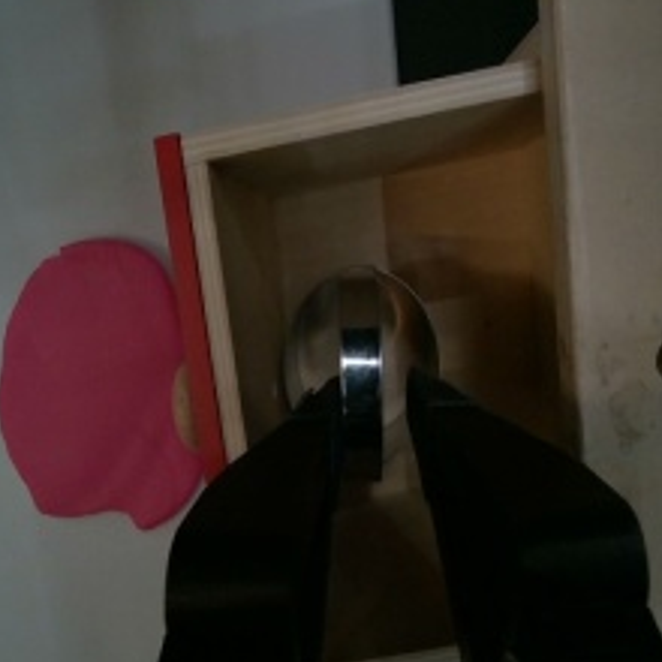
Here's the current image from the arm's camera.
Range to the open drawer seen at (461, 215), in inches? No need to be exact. That's 7 in.
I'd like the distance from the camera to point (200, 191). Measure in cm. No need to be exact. Looks like 11 cm.
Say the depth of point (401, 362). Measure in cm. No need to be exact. I'd say 17 cm.
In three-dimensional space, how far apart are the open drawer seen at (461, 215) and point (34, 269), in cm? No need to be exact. I get 17 cm.
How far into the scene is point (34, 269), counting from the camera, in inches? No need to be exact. The depth is 8 in.
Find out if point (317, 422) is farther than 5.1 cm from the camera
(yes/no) Yes.
